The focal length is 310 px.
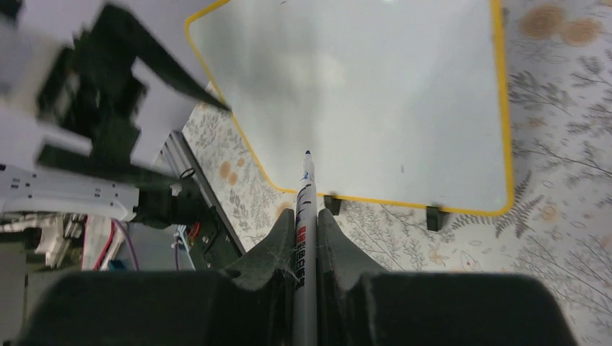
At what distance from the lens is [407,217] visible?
397mm

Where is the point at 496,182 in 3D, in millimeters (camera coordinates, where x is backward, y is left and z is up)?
(-287, -173, -6)

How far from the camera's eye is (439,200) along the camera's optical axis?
0.339 meters

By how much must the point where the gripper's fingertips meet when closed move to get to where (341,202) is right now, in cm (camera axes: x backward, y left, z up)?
(-31.8, -5.0, -2.1)

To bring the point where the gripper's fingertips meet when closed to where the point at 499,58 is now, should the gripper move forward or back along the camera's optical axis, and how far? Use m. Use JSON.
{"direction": "forward", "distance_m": 0.074}

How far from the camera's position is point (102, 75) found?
0.246 meters

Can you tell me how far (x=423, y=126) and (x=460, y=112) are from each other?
3.7 centimetres

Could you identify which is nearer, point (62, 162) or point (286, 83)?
point (62, 162)

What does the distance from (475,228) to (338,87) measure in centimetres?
21.7

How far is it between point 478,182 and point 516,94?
130 mm

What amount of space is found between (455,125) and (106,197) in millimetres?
556

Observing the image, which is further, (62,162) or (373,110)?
(373,110)

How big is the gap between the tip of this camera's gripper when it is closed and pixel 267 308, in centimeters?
10.4

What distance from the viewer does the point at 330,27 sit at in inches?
11.22

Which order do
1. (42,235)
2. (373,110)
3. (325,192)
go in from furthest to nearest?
(42,235), (325,192), (373,110)

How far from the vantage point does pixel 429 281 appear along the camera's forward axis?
32 millimetres

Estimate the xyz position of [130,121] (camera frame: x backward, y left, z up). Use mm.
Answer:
(-287, 165, 51)

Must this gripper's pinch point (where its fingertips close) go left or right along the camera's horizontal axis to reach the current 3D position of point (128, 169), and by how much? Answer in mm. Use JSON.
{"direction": "left", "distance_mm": 153}

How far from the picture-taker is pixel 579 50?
0.317m

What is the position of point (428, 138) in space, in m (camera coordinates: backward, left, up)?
(-0.300, -0.115, 0.037)

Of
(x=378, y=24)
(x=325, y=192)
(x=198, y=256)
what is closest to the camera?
(x=378, y=24)

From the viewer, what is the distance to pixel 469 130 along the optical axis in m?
0.271

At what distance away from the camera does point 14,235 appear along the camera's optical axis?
4.430 feet

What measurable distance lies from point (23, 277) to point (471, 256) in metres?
2.675

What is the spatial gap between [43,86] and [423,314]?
0.295 m

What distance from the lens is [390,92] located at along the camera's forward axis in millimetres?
293
